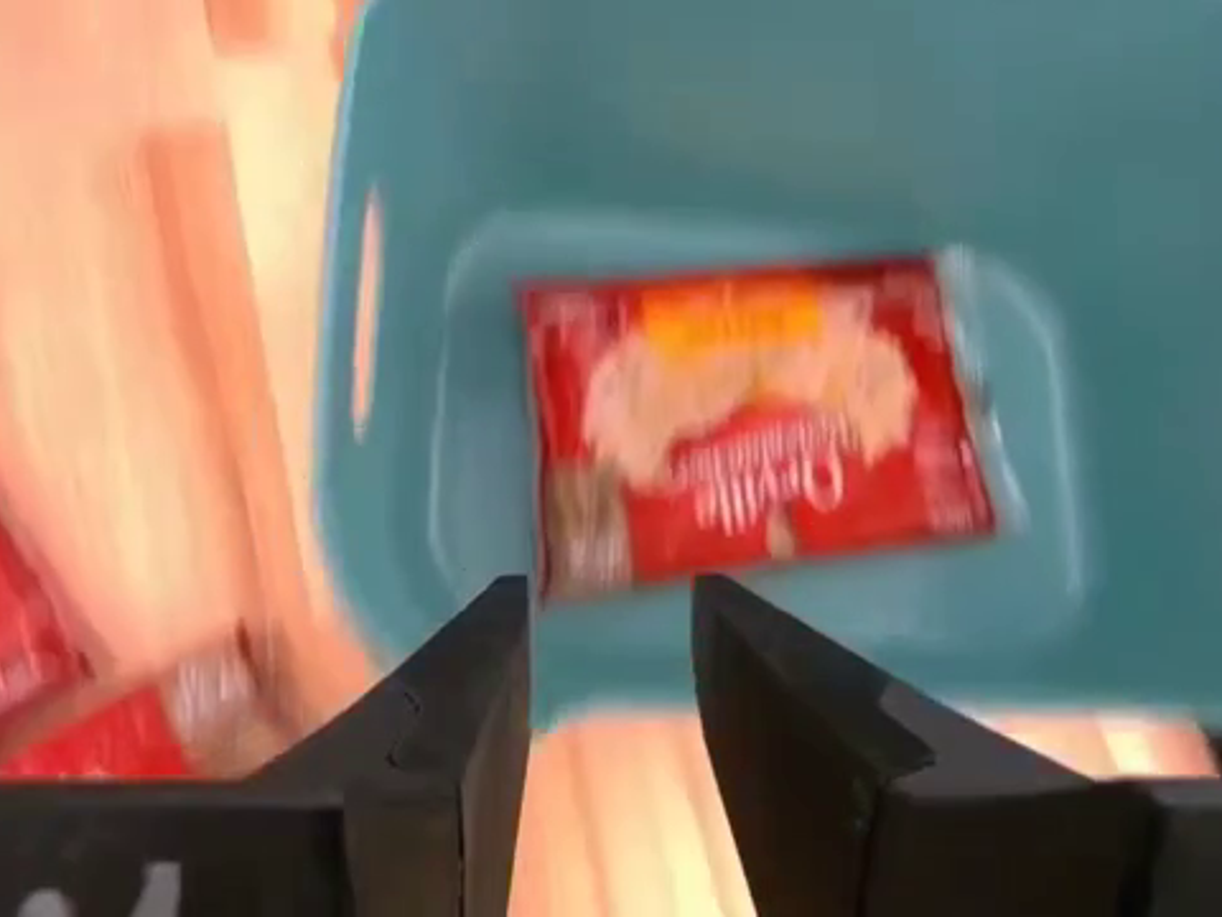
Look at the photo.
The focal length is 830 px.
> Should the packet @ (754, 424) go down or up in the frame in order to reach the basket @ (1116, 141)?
up
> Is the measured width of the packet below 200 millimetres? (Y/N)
Y
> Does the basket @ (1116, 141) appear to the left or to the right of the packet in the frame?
right
